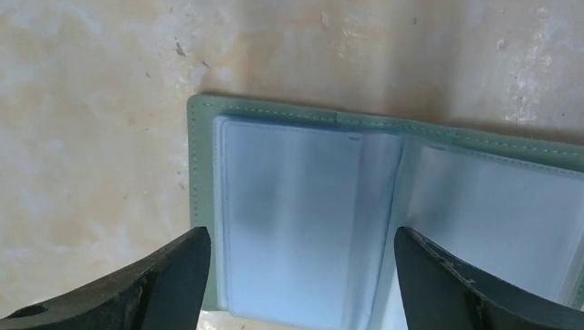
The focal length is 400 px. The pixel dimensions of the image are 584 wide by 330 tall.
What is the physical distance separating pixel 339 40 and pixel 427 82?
0.111ft

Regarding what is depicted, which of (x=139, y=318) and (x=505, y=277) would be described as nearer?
(x=139, y=318)

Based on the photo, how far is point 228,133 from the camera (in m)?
0.154

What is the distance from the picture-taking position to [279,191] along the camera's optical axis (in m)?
0.155

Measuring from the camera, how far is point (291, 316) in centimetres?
17.5

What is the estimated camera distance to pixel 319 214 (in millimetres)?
154

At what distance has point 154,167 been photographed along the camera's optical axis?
0.581 ft

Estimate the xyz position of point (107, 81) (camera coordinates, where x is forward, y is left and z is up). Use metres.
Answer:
(0.168, 0.076, 0.034)

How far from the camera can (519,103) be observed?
131mm

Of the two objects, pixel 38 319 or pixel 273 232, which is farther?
pixel 273 232

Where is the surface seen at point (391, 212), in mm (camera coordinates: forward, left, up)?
(146, -38, -18)

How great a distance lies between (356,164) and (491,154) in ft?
0.150

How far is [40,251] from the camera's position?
0.704 feet

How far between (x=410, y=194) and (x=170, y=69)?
4.11 inches

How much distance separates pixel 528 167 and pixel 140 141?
151mm

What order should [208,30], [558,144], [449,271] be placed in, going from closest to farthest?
[449,271]
[558,144]
[208,30]

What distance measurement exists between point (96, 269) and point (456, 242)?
0.586ft

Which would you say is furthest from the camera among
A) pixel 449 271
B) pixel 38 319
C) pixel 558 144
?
pixel 558 144

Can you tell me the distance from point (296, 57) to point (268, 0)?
0.071 feet

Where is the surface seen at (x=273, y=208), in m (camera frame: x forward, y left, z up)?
(0.158, 0.007, -0.017)

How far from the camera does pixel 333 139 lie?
0.142 m

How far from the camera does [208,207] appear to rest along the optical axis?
17.1 cm

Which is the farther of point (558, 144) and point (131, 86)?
point (131, 86)
